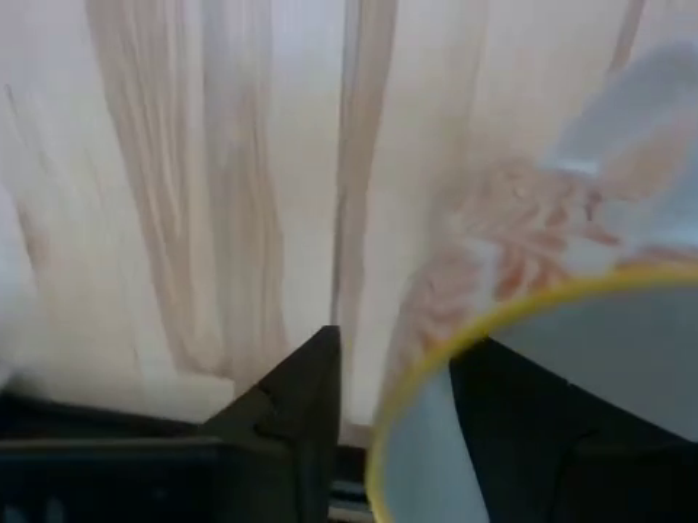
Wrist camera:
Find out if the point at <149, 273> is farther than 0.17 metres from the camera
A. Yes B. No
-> A
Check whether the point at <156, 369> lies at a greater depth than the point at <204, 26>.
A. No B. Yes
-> B
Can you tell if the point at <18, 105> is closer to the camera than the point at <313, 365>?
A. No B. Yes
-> A
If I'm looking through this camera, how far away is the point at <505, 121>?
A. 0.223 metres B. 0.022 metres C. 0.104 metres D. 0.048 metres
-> A
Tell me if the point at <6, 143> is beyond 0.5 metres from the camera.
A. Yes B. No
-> B
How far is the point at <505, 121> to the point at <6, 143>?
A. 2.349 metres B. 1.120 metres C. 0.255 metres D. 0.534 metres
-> C
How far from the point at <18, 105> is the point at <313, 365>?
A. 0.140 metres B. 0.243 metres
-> B
